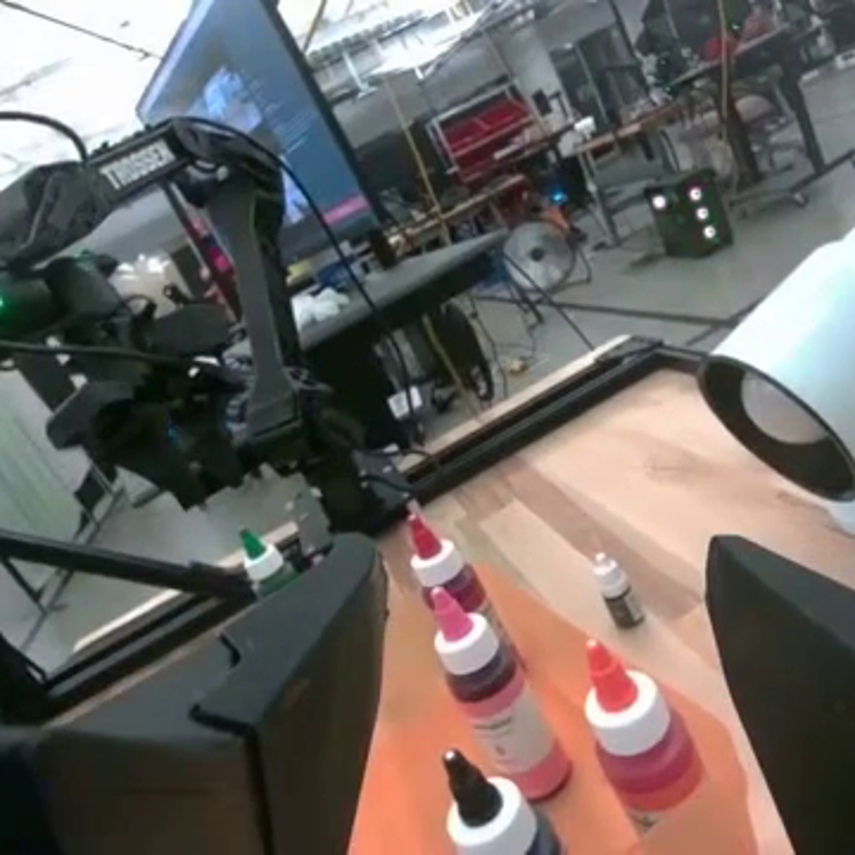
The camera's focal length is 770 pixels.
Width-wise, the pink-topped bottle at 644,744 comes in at three centimetres.
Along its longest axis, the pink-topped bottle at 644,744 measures six centimetres.
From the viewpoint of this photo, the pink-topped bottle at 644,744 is twenty-seven centimetres away.
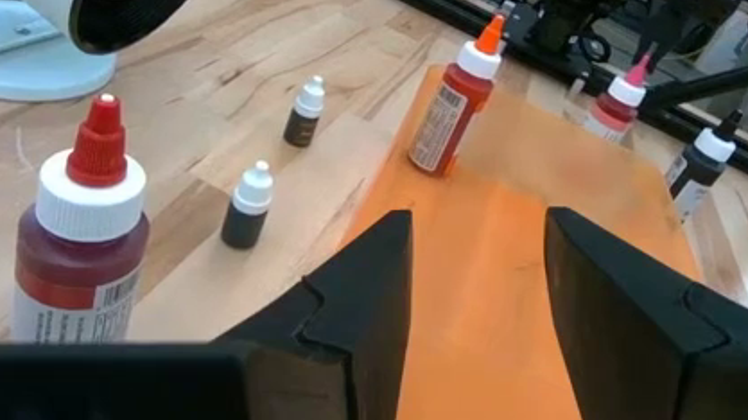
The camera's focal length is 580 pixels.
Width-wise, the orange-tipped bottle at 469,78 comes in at three centimetres.
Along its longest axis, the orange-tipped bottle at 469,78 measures twelve centimetres.
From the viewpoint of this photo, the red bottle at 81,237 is sixteen centimetres away.
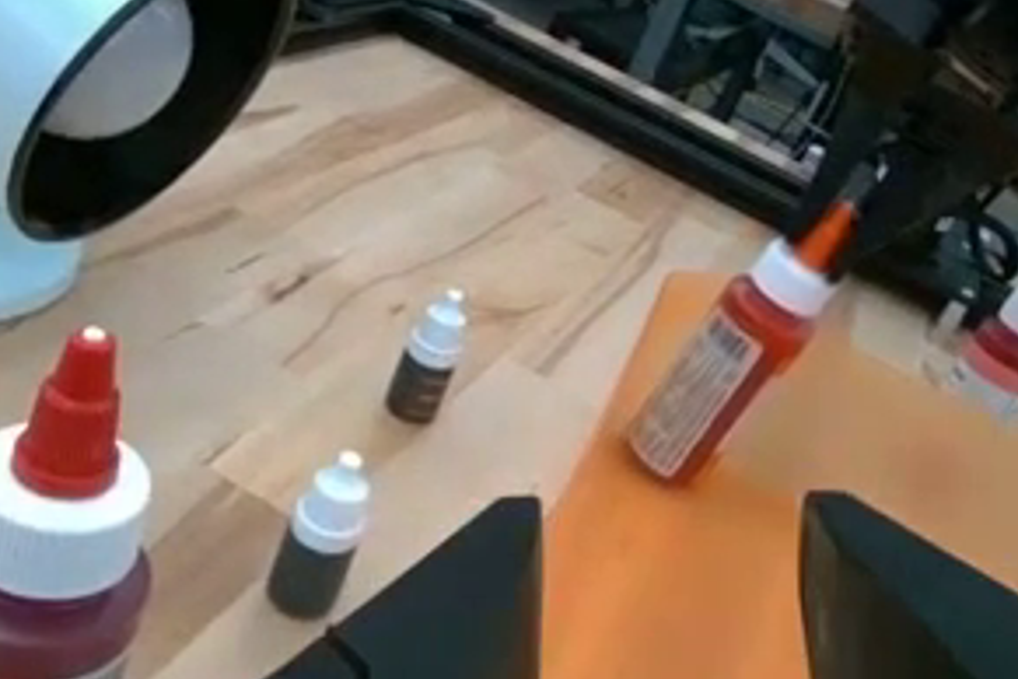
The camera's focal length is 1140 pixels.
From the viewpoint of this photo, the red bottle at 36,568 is seventeen centimetres away.
